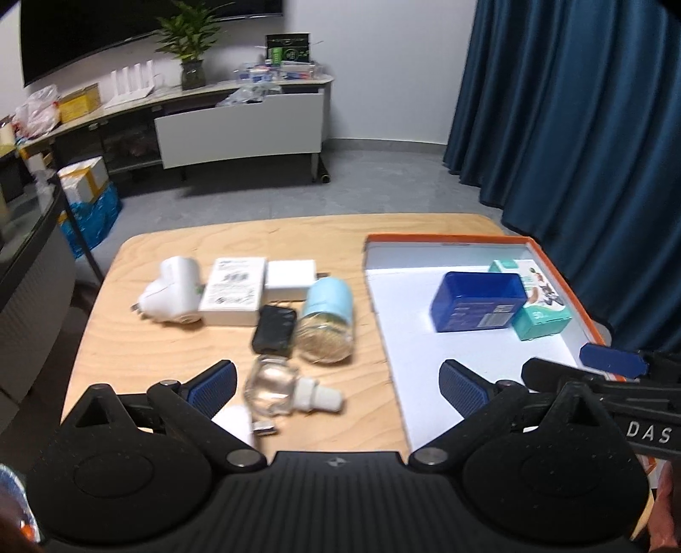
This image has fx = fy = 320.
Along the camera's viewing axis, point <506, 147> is 1089 mm out.
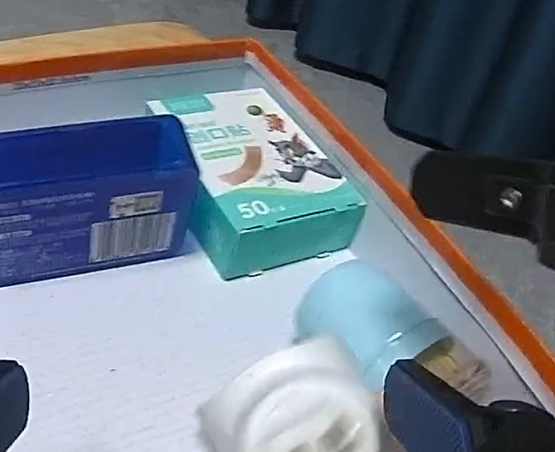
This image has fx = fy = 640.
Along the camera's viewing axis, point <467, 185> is 147 mm out.
